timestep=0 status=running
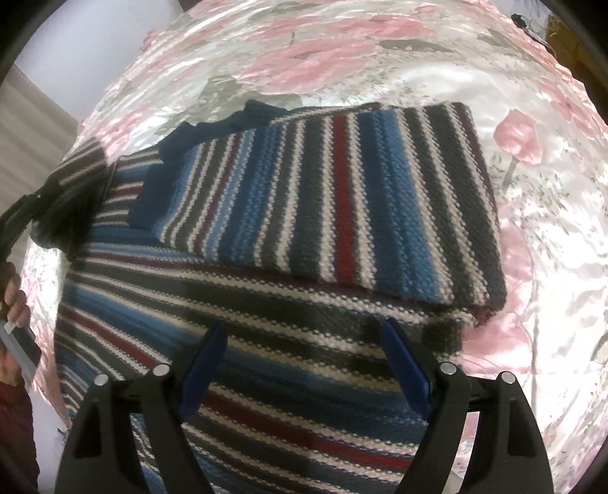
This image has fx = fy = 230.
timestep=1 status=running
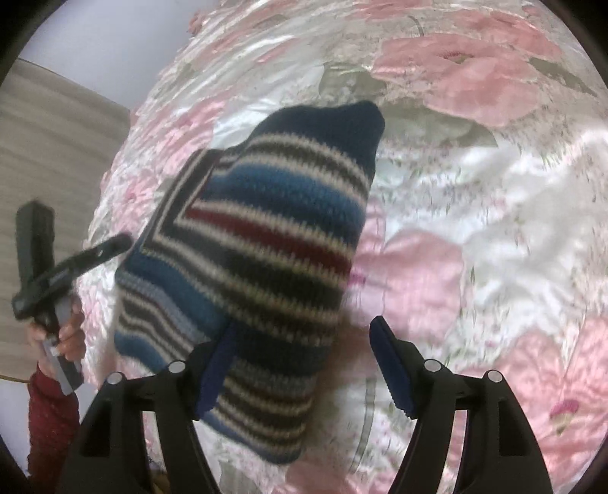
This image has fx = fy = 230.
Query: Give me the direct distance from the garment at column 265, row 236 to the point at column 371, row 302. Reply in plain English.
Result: distance from the garment at column 265, row 236 to the point at column 371, row 302 is roughly 10 centimeters
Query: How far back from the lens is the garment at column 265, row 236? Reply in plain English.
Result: The garment at column 265, row 236 appears at a camera distance of 13 centimeters.
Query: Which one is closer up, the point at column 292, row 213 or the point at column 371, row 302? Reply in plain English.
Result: For the point at column 292, row 213 versus the point at column 371, row 302, closer to the camera is the point at column 292, row 213.
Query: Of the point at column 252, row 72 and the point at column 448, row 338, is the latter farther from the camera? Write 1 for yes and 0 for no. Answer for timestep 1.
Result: 0
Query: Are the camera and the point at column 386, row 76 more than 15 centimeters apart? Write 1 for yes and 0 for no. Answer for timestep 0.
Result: 1
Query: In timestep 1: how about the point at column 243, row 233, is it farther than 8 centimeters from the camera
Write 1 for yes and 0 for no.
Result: 1
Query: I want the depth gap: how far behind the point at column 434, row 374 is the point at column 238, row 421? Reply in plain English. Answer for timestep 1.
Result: How much farther the point at column 238, row 421 is than the point at column 434, row 374 from the camera: 7 centimeters.
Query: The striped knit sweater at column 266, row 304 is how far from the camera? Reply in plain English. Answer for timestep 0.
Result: Judging by eye, the striped knit sweater at column 266, row 304 is 15 centimeters from the camera.
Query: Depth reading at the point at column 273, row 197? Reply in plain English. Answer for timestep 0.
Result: In camera coordinates, the point at column 273, row 197 has a depth of 18 centimeters.
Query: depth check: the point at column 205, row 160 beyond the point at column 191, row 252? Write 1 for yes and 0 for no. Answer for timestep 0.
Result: 1
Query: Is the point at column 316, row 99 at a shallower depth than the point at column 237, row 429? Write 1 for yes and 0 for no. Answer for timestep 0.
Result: 0
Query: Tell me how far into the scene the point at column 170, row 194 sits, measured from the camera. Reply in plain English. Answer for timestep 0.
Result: Looking through the camera, the point at column 170, row 194 is about 23 centimeters away.
